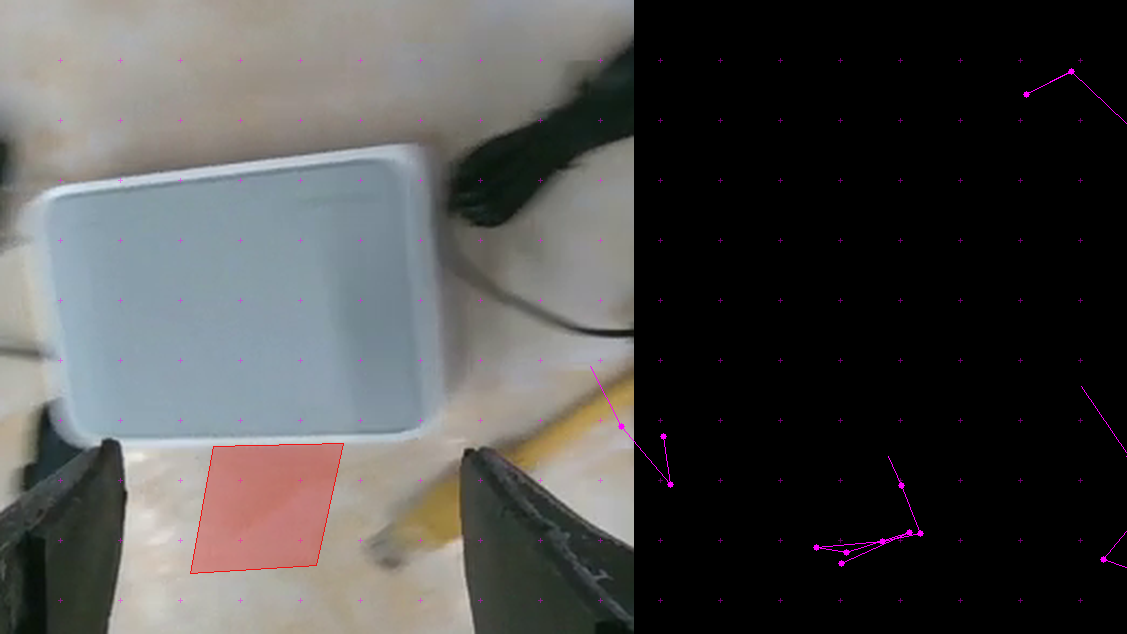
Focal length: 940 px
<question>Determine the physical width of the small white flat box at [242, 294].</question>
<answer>roughly 6.9 cm</answer>
